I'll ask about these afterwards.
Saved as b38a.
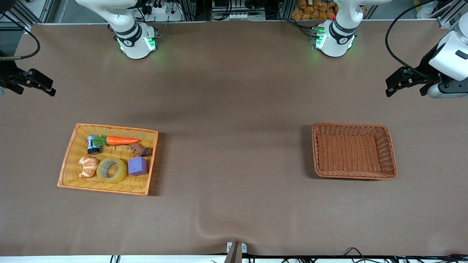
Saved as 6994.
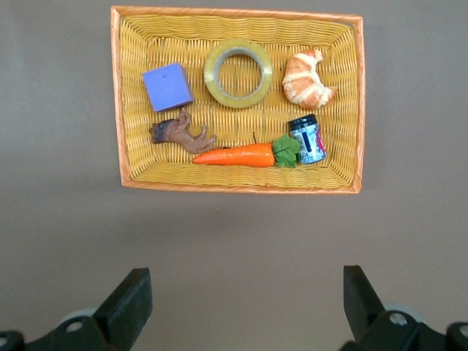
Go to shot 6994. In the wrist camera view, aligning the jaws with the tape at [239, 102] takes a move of 3.8 centimetres to the left and 9.7 centimetres up.
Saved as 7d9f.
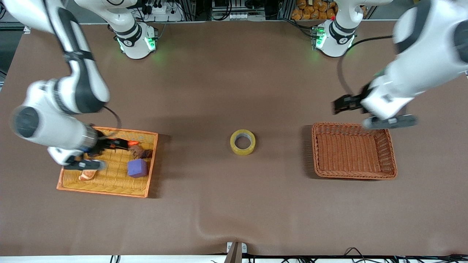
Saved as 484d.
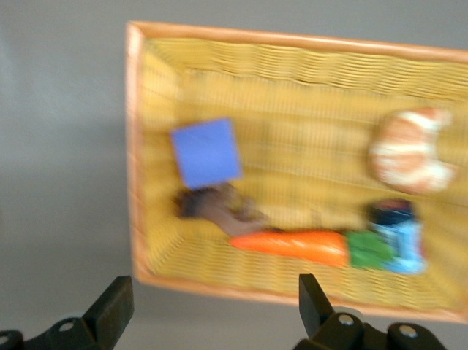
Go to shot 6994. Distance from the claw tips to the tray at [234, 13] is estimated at 44.5 centimetres.
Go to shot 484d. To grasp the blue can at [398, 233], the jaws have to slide right.
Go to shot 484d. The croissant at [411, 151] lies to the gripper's right.
